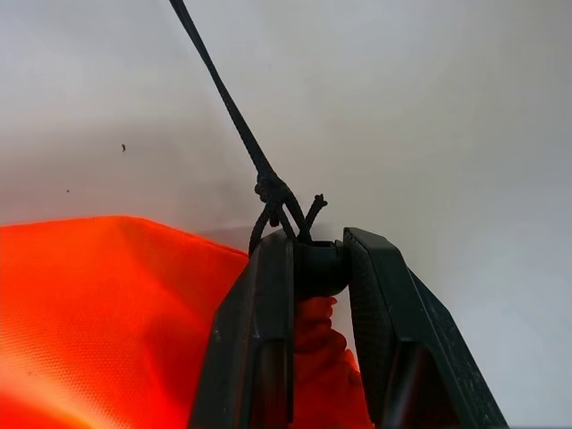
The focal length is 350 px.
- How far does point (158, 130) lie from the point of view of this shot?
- About 11.9 cm.
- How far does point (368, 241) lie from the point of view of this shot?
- About 8.3 cm.
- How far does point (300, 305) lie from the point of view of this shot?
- About 9.3 cm.
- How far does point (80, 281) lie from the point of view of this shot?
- About 8.8 cm.
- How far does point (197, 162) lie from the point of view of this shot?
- About 11.5 cm.
